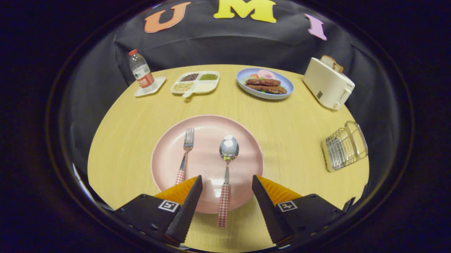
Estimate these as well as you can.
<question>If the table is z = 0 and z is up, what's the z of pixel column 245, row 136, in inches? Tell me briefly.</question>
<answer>Measured up from the table, pixel column 245, row 136 is at 0.8 in.</answer>
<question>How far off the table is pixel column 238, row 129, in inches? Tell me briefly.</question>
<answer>Measured up from the table, pixel column 238, row 129 is at 0.8 in.</answer>
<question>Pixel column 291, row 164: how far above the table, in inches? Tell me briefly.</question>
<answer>Measured up from the table, pixel column 291, row 164 is at 0.0 in.</answer>
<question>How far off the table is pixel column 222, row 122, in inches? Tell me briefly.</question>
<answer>Measured up from the table, pixel column 222, row 122 is at 0.8 in.</answer>
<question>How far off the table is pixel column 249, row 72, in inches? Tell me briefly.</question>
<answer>Relative to the table, the height of pixel column 249, row 72 is 0.9 in.</answer>
